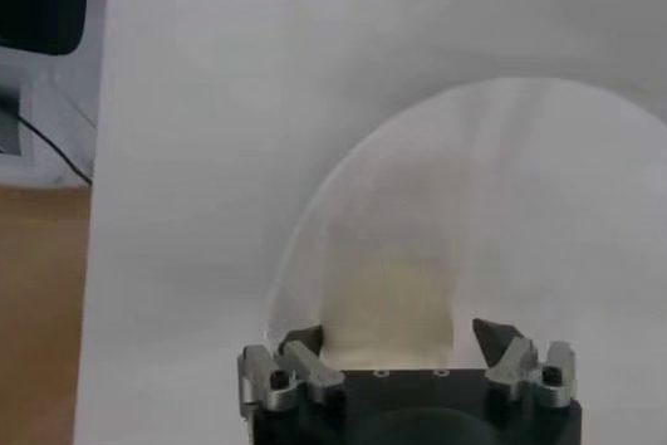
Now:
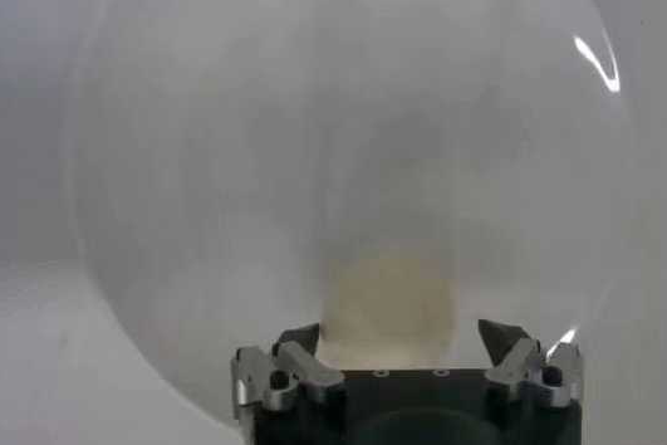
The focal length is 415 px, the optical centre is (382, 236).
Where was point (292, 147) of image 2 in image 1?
[438, 309]
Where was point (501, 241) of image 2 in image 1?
[617, 404]
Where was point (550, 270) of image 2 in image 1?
[664, 438]
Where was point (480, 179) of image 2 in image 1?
[602, 344]
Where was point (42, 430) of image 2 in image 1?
out of view
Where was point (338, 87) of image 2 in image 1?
[484, 259]
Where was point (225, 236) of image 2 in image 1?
hidden
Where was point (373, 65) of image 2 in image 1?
[516, 241]
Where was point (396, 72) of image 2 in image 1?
[535, 247]
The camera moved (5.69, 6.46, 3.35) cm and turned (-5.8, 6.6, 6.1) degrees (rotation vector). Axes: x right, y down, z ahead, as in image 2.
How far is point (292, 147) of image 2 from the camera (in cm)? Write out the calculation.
Match in image 1: (438, 309)
Lens distortion: small
Without the rotation = (438, 309) rotated by (5.8, -6.6, -6.1) degrees = (395, 262)
Disparity in y = 262 − 147 = 115 px
Pixels from centre = 262 − 236 = 26 px
Depth = (focal length × move down − pixels from centre × move ahead) ÷ disparity = (415 × 6.46 − 26 × 3.35) ÷ 115 = (2680.9 − 87.1) ÷ 115 = 2593.8 ÷ 115 = 22.6 cm
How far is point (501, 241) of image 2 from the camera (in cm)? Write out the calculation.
Match in image 1: (617, 404)
Lens distortion: small
Without the rotation = (617, 404) rotated by (5.8, -6.6, -6.1) degrees = (564, 328)
Disparity in y = 328 − 241 = 87 px
Pixels from centre = 328 − 236 = 92 px
Depth = (focal length × move down − pixels from centre × move ahead) ÷ disparity = (415 × 6.46 − 92 × 3.35) ÷ 87 = (2680.9 − 308.2) ÷ 87 = 2372.7 ÷ 87 = 27.3 cm
